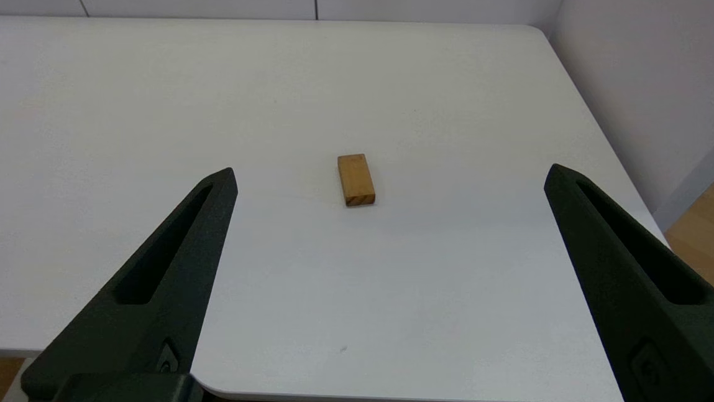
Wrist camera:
What is the Euclidean distance between the spot at column 665, row 60 and the rectangular block located at column 355, row 180? That's roughly 0.358 m.
Estimate the camera's range to the rectangular block located at column 355, row 180. 0.399 m or so.
What's the range from the camera to the spot at column 430, row 94? Somewhere near 0.536 m.
The spot at column 493, row 8 or the spot at column 370, row 350: which one is nearer the camera? The spot at column 370, row 350 sits closer.
